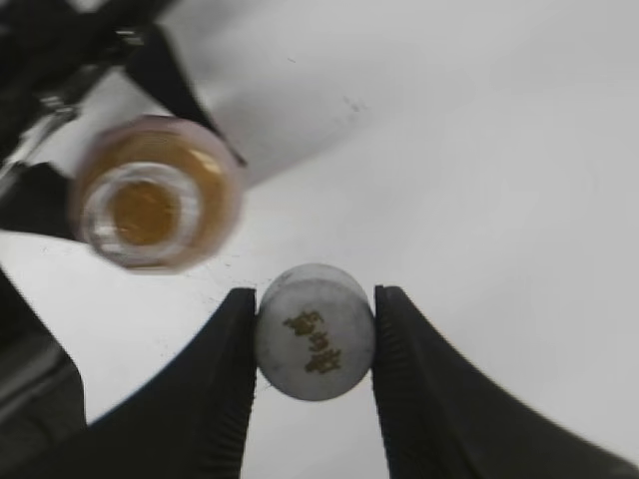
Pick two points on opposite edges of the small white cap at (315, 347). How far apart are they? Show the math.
True span ~ 3.2 cm
Edges: (315, 263), (315, 401)
Span in the image = 401 - 263 = 138 px
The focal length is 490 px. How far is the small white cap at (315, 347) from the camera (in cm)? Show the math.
Depth = focal length * true span / span in the image = 490 * 3.2 / 138 = 11.4 cm
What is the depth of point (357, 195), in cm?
36.9
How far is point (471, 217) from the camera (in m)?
0.390
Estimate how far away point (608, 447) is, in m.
0.450
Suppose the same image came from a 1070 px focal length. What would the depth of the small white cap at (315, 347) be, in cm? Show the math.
Depth = focal length * true span / span in the image = 1070 * 3.2 / 138 = 24.8 cm
